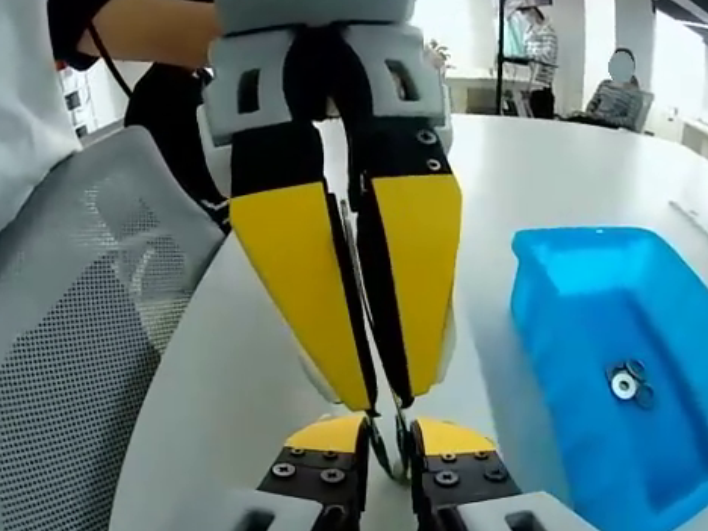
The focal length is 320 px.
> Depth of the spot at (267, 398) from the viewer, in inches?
6.3 inches
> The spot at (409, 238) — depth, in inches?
2.5 inches
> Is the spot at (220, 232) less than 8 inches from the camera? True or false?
false
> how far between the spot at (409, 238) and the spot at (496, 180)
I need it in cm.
33.4 centimeters
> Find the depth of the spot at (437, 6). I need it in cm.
275.2 centimeters
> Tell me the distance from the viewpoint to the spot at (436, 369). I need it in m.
0.058 meters
